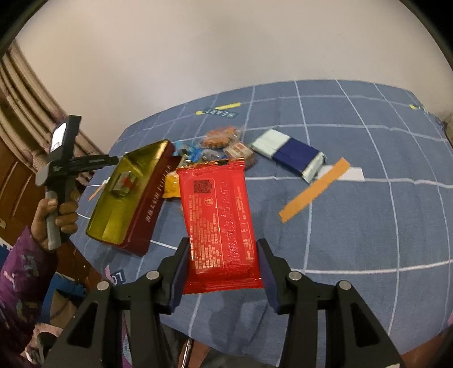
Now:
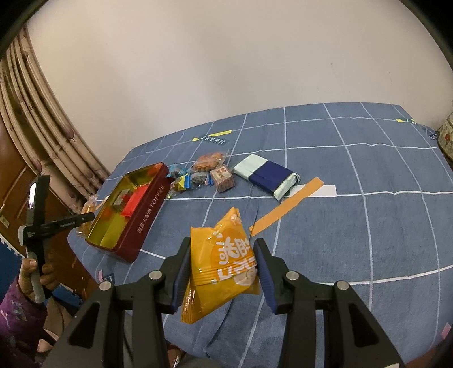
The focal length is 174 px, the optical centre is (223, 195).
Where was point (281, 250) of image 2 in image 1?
[316, 235]
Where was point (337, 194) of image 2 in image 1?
[364, 178]
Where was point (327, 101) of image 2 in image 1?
[339, 78]
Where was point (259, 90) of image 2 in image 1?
[268, 62]
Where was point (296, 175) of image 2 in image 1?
[323, 155]
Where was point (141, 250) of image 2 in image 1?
[151, 241]
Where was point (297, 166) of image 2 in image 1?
[320, 144]
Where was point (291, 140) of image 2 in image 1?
[309, 116]
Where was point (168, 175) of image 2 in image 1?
[174, 154]
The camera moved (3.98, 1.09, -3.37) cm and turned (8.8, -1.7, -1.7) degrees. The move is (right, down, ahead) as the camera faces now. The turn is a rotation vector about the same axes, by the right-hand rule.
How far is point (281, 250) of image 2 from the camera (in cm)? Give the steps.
Match in image 1: (316, 235)
Lens distortion: too large to triangulate
Depth ~ 19.8 cm
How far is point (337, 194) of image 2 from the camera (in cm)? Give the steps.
Match in image 1: (364, 178)
Lens distortion: too large to triangulate
Depth ~ 21.2 cm
